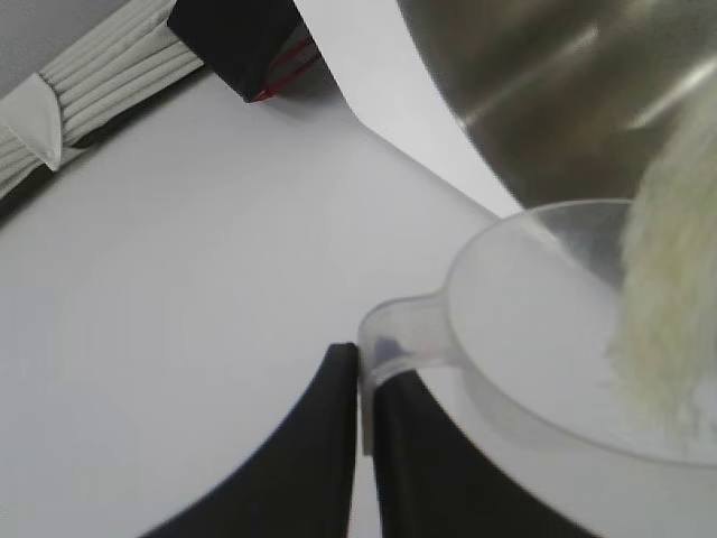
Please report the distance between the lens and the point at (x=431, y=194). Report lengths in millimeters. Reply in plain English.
I'd estimate 563 mm.
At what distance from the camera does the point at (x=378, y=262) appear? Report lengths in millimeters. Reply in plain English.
It's roughly 546 mm from the lens.
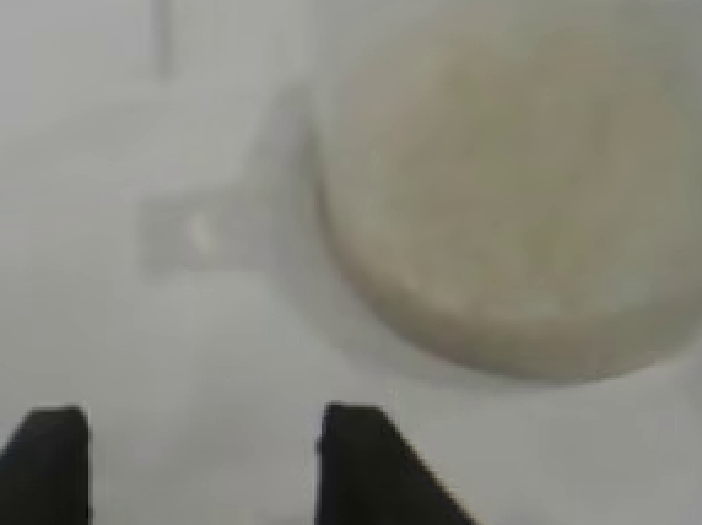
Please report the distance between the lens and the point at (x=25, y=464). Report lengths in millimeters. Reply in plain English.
I'd estimate 105 mm.
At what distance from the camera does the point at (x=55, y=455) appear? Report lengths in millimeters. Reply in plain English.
It's roughly 106 mm from the lens.
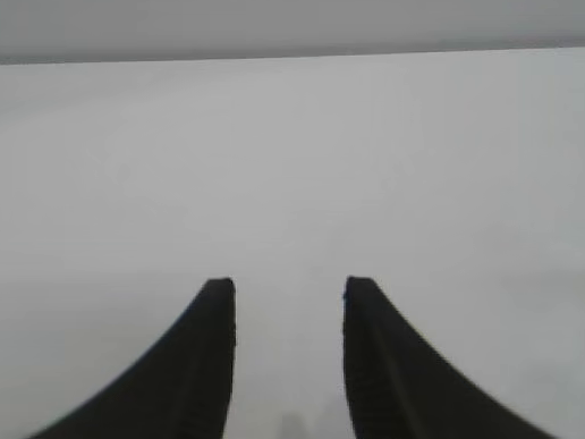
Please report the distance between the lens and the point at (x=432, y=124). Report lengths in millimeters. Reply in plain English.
I'd estimate 311 mm.
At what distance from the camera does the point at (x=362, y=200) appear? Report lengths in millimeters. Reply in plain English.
It's roughly 270 mm from the lens.
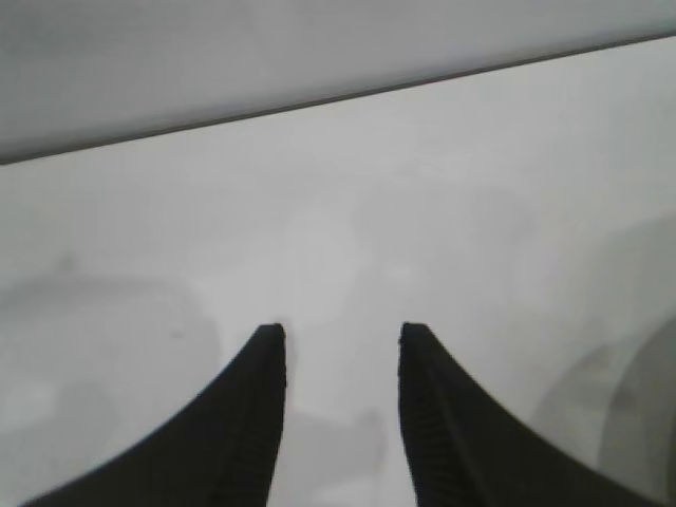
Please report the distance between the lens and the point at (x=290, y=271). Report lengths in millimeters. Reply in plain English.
I'd estimate 255 mm.
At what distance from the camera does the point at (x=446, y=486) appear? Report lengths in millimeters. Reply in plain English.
It's roughly 82 mm from the lens.
